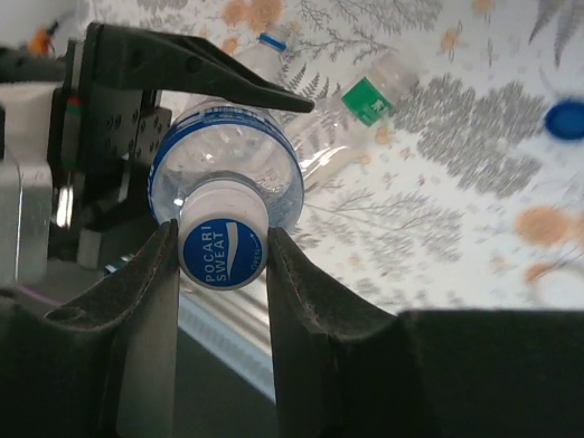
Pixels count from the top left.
Approaching the white cap seen at (x=223, y=217) to sweep it over to the small blue cap seen at (x=566, y=120): come at it from the right or left, in camera terms?
1: left 2: right

1

After releasing the white cap seen at (x=223, y=217), which way in the camera image should the wrist move to get to the small blue cap seen at (x=566, y=120), right or left?
1: left 2: right

2

If the screen darkens row by row starting at the top, which of the white cap seen at (x=223, y=217) or the bottle seen at (x=330, y=136) goes dark first?
1: the bottle 2: the white cap

1

